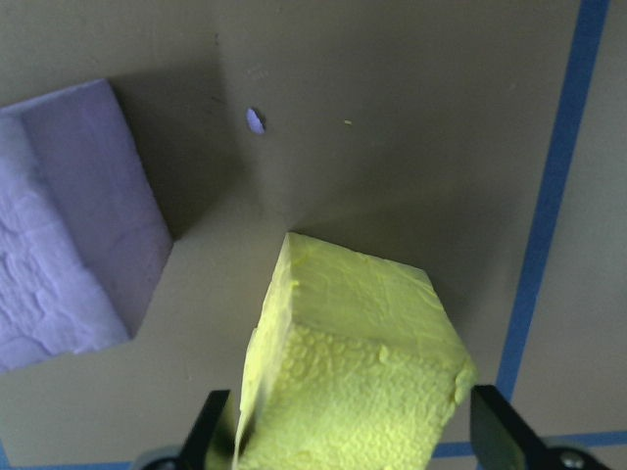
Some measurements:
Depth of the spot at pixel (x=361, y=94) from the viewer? 155mm.
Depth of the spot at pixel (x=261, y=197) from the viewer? 167mm.
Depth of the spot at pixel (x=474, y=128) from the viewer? 163mm.
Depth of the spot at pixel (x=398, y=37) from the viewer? 148mm.
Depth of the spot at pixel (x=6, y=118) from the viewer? 95mm.
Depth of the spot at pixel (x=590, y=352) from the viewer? 211mm.
